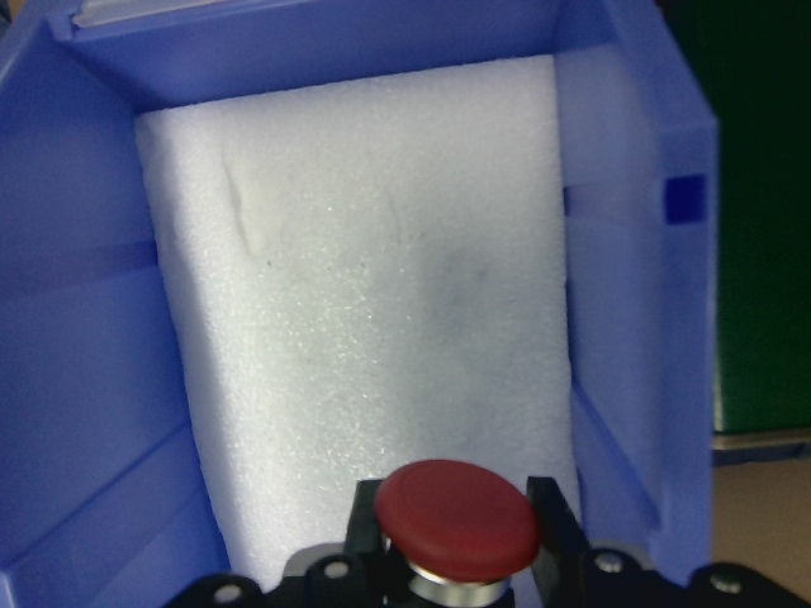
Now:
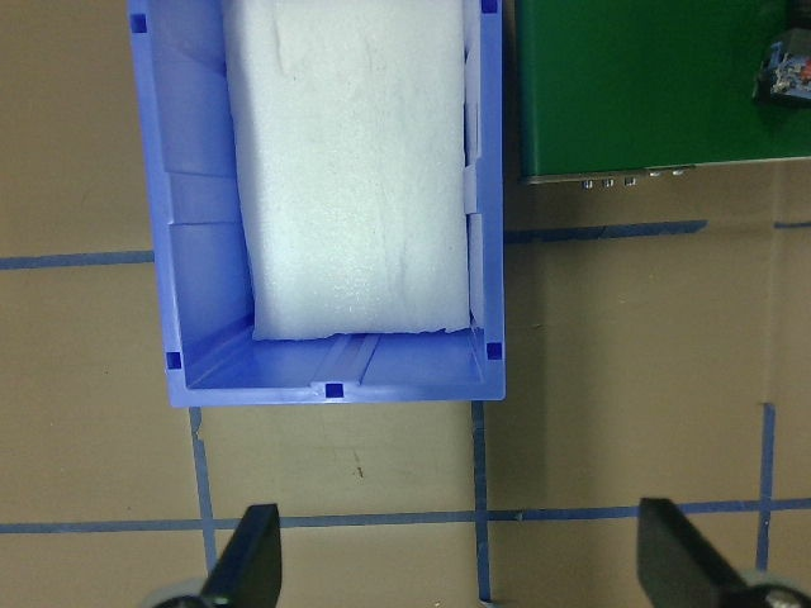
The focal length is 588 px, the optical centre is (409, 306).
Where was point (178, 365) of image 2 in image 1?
out of view
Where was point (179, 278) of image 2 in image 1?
out of view
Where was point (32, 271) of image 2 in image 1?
out of view
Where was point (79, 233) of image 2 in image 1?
out of view
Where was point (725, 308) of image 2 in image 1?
out of view
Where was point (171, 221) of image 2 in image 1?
out of view
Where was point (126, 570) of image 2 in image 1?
out of view
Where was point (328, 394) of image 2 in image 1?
out of view
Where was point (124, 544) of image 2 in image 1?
out of view
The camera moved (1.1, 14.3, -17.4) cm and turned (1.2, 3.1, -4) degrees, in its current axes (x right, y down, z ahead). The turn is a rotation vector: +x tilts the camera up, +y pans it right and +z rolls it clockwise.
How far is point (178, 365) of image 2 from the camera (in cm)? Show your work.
Match in image 1: out of view, so can't triangulate
Depth by eye ≈ 35.0 cm
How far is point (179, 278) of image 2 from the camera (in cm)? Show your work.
Match in image 1: out of view, so can't triangulate
Depth by eye ≈ 34.6 cm
